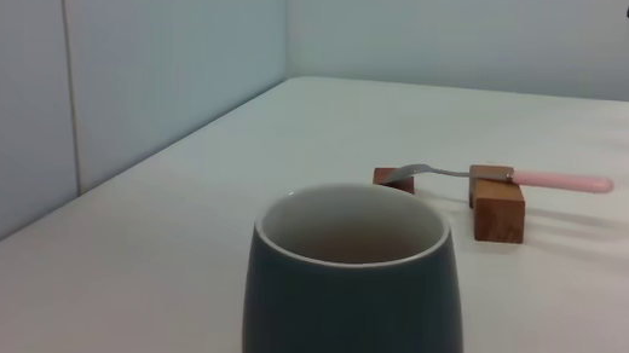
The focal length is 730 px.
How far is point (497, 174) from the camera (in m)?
0.49
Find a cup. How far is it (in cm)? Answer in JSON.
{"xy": [352, 300], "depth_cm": 25.7}
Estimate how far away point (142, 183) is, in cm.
57.9
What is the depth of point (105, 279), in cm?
43.7
